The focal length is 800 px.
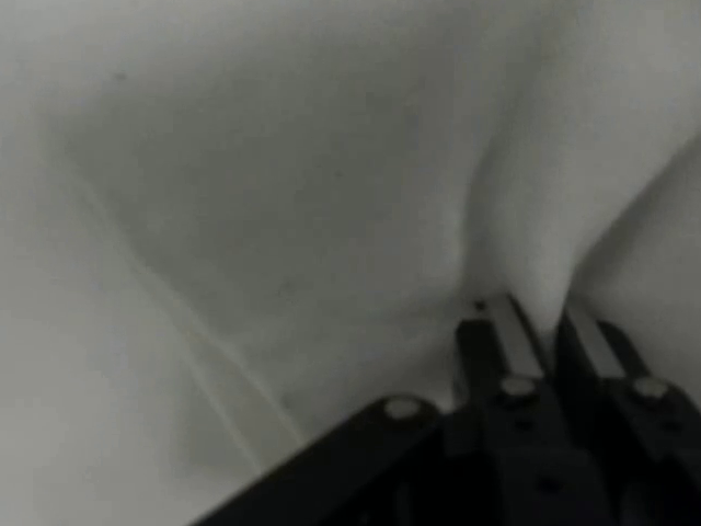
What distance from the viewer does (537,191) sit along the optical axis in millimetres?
155

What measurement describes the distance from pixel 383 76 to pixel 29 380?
0.354 feet

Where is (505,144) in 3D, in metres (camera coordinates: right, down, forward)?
(0.031, -0.024, 0.159)

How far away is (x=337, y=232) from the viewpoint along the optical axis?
168mm

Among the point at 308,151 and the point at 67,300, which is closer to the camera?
the point at 308,151

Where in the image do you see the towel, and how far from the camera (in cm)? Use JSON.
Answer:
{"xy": [340, 166], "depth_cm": 16.4}

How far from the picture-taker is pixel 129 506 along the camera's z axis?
7.63 inches

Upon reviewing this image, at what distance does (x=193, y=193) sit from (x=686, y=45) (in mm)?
101

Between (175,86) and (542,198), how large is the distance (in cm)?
7.6

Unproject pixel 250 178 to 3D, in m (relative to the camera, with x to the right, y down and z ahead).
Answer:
(-0.020, -0.017, 0.166)

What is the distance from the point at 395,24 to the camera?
153 millimetres

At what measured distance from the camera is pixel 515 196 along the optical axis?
15.8cm

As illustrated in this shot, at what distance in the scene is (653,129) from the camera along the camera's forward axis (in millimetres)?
149

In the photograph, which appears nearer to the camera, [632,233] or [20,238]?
[632,233]

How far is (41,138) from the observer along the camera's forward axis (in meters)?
0.18

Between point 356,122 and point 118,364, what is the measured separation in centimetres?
7.9

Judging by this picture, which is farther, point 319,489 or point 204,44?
point 204,44

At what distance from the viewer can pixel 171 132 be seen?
165 millimetres
